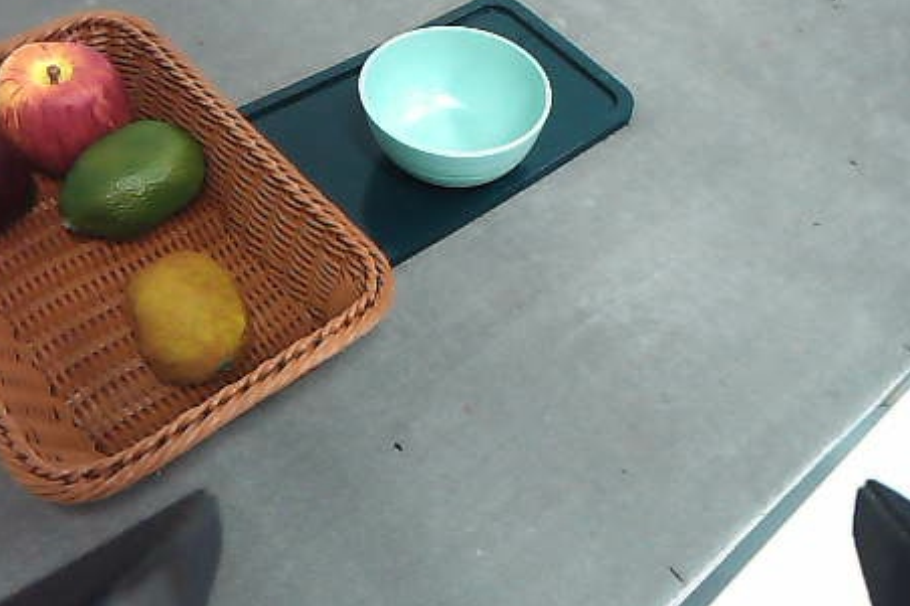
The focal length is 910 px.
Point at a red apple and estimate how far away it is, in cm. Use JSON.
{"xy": [55, 103], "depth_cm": 50.3}
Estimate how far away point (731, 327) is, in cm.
56.0
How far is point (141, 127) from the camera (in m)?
0.518
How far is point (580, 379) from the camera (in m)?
0.525
